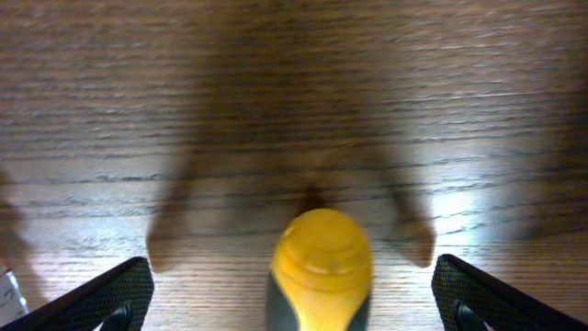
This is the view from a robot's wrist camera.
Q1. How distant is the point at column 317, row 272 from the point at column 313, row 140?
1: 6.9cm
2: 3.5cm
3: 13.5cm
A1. 2: 3.5cm

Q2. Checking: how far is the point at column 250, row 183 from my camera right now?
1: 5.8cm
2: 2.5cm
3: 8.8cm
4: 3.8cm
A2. 3: 8.8cm

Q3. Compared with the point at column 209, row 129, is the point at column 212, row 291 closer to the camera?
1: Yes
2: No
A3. 2: No

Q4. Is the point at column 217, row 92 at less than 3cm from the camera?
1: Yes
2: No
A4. 2: No

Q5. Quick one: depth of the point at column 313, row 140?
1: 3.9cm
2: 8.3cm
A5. 2: 8.3cm

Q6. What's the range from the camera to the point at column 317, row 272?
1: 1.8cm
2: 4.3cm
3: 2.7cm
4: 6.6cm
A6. 4: 6.6cm

